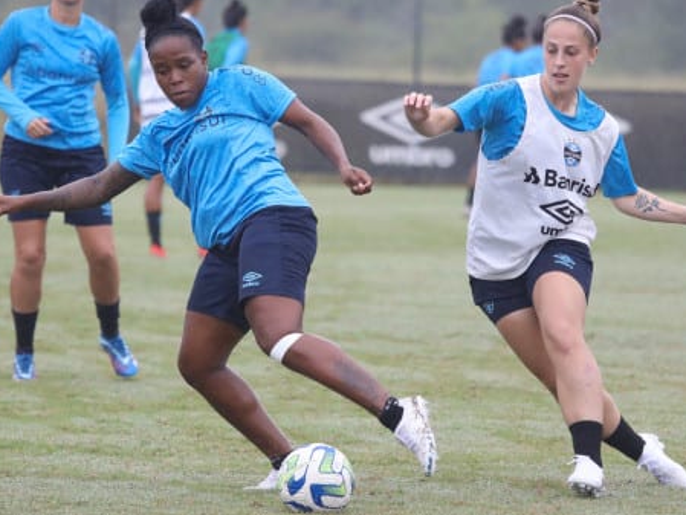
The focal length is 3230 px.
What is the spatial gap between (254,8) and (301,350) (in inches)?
2110

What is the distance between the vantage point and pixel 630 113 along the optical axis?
4518 centimetres

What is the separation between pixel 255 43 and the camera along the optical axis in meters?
62.2

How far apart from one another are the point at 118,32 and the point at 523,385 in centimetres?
3604

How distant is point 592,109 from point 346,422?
2.99m

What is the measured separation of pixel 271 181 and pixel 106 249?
16.7 ft

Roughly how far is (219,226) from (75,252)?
16602 millimetres

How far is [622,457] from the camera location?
13083mm

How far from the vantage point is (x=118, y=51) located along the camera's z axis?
656 inches

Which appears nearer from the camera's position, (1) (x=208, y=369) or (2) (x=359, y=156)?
(1) (x=208, y=369)

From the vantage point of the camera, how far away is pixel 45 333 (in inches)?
751

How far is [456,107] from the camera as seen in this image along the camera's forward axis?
11128mm

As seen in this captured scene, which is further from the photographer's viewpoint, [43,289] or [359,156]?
[359,156]

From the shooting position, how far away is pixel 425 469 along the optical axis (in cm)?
1070

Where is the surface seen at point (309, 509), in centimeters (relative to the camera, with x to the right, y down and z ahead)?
(-11, 83, 1061)

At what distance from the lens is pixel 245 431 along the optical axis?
11436 millimetres

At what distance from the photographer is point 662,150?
149 ft

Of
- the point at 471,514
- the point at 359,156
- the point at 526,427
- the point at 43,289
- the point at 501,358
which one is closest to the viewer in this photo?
the point at 471,514

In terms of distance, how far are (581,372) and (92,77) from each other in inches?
232

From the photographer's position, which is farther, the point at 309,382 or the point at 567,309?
the point at 309,382

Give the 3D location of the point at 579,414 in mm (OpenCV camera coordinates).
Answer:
(823, 547, 11232)

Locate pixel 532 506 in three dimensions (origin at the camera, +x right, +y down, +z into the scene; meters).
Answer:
(0.64, 0.84, 10.90)

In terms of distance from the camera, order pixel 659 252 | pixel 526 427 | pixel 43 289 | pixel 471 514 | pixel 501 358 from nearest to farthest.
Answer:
pixel 471 514 < pixel 526 427 < pixel 501 358 < pixel 43 289 < pixel 659 252
